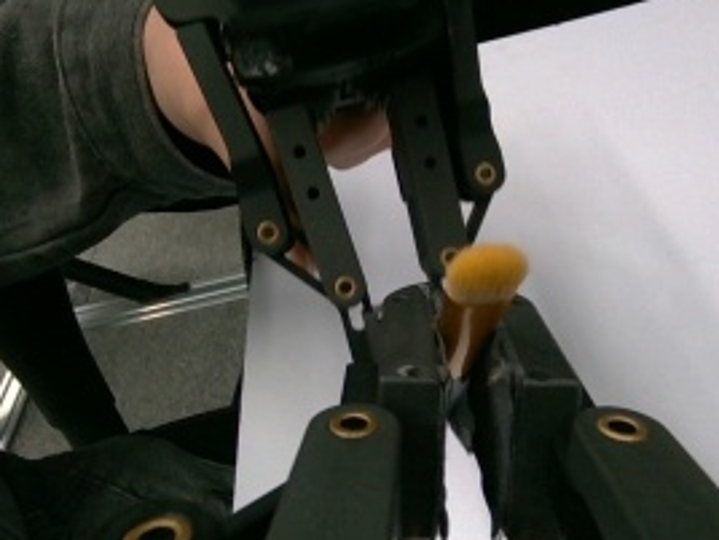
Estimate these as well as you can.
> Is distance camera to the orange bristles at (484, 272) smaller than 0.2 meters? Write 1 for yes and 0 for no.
1
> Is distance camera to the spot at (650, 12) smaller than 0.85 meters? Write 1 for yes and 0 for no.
1
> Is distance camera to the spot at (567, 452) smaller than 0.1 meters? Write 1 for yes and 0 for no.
1
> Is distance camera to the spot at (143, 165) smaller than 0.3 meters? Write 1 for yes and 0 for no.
1
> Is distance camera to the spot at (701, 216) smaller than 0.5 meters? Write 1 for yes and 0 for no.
1
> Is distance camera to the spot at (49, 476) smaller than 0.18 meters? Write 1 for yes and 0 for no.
0
